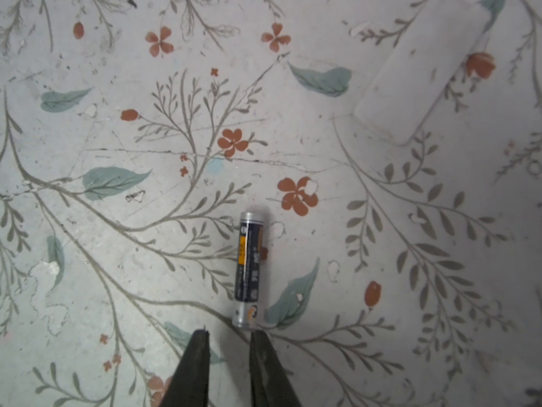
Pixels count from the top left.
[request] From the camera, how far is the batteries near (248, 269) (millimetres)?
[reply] Roughly 104 mm from the viewpoint.
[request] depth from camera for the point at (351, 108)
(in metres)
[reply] Somewhere near 0.120 m.
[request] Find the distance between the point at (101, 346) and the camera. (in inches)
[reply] Somewhere near 4.0 in.
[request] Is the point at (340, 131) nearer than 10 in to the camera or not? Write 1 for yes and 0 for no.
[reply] 1
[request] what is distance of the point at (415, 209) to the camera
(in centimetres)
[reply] Roughly 11.8 cm from the viewpoint.
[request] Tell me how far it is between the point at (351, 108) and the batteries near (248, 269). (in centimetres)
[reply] Looks like 7.9 cm.
